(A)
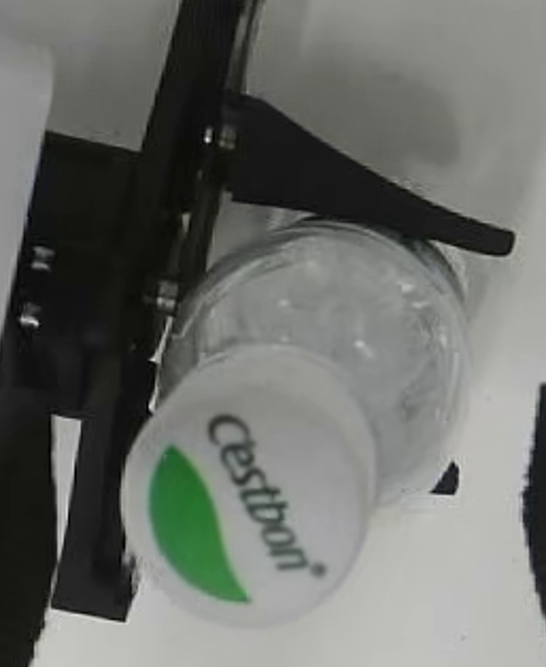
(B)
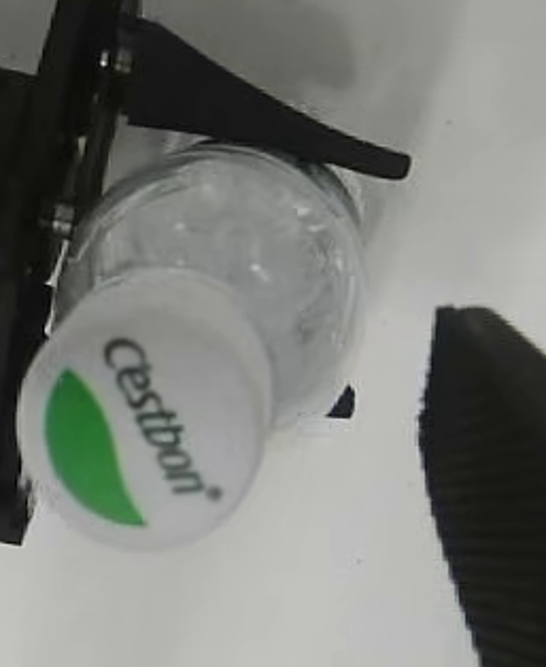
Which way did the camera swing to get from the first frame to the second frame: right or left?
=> right
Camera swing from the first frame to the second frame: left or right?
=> right
